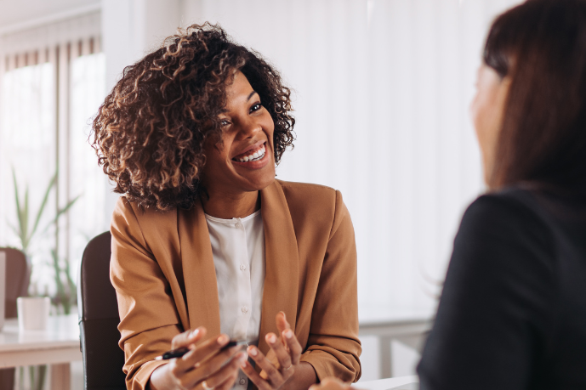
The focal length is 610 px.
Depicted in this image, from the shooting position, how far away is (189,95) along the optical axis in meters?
1.45

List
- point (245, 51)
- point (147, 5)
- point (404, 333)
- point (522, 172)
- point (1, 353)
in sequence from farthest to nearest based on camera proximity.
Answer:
point (147, 5)
point (404, 333)
point (1, 353)
point (245, 51)
point (522, 172)

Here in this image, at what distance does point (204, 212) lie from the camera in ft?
5.03

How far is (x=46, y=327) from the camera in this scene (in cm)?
234

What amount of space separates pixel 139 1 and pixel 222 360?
343 centimetres

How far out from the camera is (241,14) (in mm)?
4017

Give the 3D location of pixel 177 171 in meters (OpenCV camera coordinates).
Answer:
(-0.27, -0.05, 1.41)

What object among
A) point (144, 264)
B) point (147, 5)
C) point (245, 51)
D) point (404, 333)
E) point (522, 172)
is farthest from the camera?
point (147, 5)

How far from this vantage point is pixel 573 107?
536 mm

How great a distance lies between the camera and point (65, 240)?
4409 millimetres

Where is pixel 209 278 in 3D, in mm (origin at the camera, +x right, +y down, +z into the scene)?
(-189, 189, 1377)

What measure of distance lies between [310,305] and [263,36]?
2802 millimetres

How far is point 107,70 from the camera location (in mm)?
4101

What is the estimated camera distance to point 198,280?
1.37 m

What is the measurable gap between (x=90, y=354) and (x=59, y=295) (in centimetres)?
282

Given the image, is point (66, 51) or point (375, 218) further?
point (66, 51)

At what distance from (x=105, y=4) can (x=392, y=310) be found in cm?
277

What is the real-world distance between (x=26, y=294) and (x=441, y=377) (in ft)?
9.40

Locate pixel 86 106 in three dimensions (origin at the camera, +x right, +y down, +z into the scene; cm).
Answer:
(-150, -64, 446)

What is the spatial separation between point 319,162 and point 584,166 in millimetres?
3095

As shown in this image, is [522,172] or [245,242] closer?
[522,172]

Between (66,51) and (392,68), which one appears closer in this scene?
(392,68)

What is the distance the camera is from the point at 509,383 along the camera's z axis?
0.48 meters
